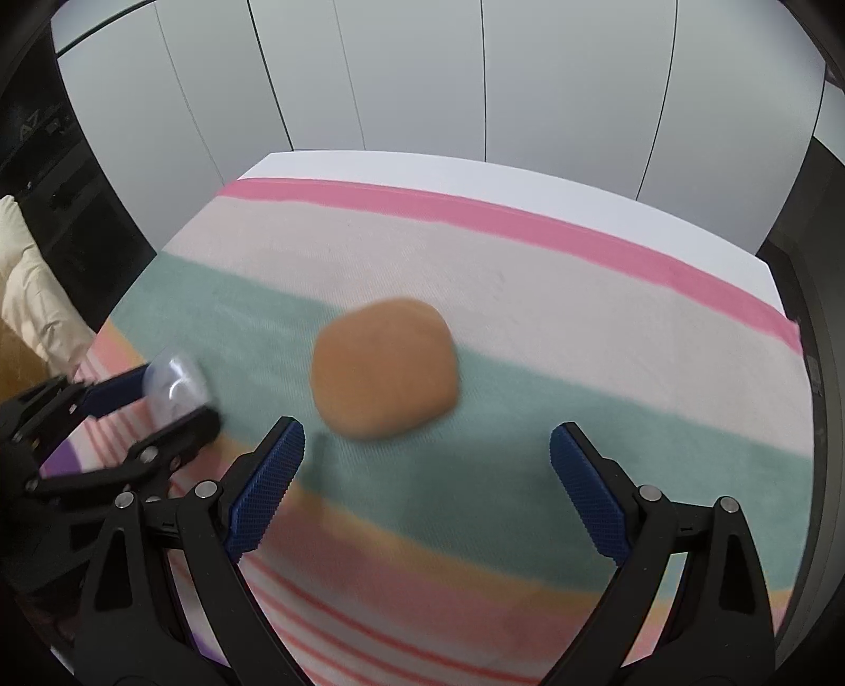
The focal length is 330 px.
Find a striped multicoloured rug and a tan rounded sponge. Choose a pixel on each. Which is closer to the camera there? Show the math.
Striped multicoloured rug: at (435, 553), depth ≈ 9.9 cm
Tan rounded sponge: at (383, 363), depth ≈ 12.6 cm
Compare the depths: 9.9 < 12.6
Closer to the camera: striped multicoloured rug
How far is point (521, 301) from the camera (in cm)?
15.8
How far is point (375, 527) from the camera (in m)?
0.106
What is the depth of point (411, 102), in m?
0.824
